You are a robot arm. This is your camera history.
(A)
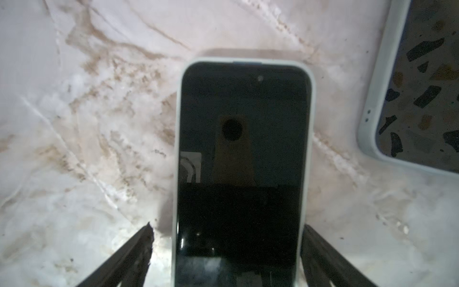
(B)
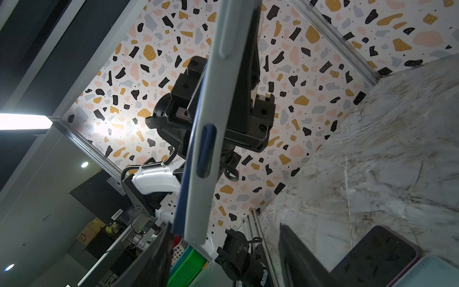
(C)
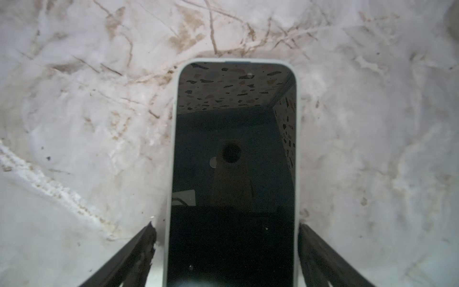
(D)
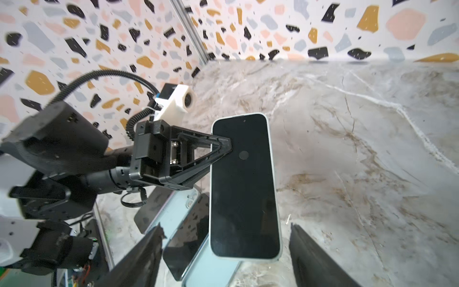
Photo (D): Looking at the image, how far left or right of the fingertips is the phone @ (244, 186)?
0.02 metres to the right or so.
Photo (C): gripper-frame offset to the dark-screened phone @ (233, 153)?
0.01 metres to the right, 0.04 metres up and 0.02 metres forward, relative to the hand.
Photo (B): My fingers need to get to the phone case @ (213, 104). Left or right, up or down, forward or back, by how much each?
0.00 metres to the left, 0.07 metres up and 0.00 metres back from the fingertips.
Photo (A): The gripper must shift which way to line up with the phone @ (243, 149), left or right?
Right.
